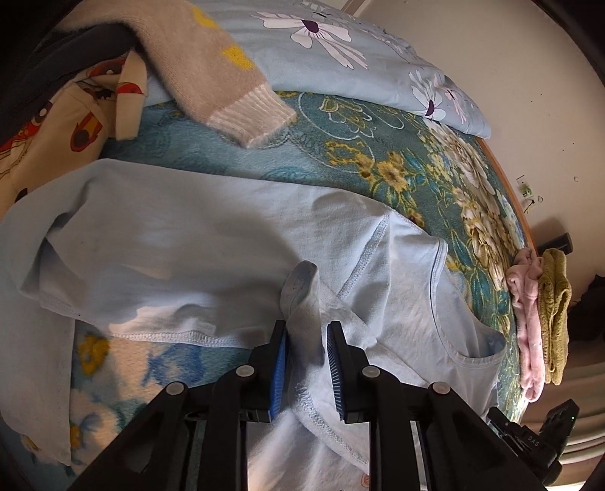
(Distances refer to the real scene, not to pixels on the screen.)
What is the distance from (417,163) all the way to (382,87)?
0.133 metres

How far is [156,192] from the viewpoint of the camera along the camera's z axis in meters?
0.131

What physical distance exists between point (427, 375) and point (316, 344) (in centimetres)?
13.7

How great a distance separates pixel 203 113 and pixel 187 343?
0.176 metres

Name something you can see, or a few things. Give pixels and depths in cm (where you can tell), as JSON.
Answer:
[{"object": "light blue T-shirt", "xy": [188, 246], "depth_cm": 13.1}, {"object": "flowered quilt", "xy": [340, 56]}, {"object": "beige sweater sleeve", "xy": [226, 87], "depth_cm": 15.2}, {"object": "teal flowered blanket", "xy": [378, 150], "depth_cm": 24.5}, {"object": "cartoon-print garment", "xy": [56, 124]}]

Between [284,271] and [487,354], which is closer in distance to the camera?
[284,271]

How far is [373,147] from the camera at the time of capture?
0.798 ft

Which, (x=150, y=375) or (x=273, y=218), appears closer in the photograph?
(x=150, y=375)

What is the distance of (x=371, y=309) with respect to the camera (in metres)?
0.164

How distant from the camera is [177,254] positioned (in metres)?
0.126

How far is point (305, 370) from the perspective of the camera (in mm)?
112

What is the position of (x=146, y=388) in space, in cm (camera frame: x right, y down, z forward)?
(-9.4, 7.2, 9.9)

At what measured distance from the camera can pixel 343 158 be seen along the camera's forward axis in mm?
215

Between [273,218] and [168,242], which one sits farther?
[273,218]

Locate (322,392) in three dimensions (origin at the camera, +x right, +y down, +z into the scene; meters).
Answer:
(0.009, 0.070, 0.116)

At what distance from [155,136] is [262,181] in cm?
10.5

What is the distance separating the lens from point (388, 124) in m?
0.275

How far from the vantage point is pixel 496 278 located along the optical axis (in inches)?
11.70
